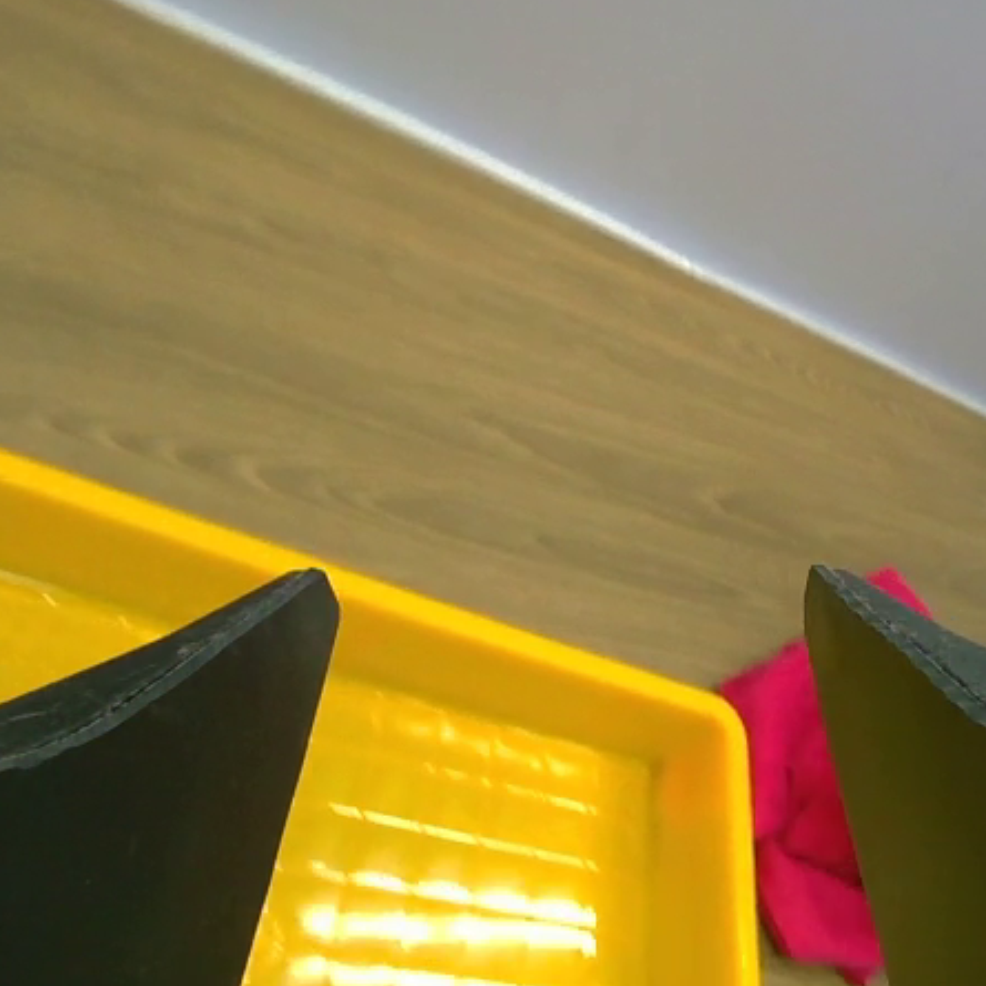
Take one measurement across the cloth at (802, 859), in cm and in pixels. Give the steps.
Real size ~ 15.2 cm
Edge pixels: (755, 665), (828, 964)
Size in the image = sqrt((828 - 755)**2 + (964 - 665)**2) = 308 px
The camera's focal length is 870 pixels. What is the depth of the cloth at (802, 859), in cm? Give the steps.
Depth = focal length * real size / size in the image = 870 * 15.2 / 308 = 42.9 cm
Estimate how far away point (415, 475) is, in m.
0.456
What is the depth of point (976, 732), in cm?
8.5
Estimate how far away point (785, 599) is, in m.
0.572
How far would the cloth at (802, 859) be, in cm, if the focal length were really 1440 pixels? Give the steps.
Depth = focal length * real size / size in the image = 1440 * 15.2 / 308 = 71.1 cm
